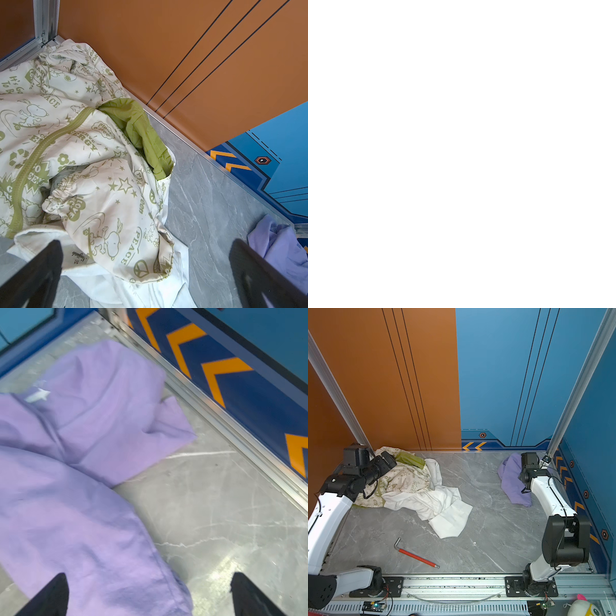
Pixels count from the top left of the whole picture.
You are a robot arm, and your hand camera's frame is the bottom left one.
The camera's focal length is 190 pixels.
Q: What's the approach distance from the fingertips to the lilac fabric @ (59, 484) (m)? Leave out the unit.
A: 0.138
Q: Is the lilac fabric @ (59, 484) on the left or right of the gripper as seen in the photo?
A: left
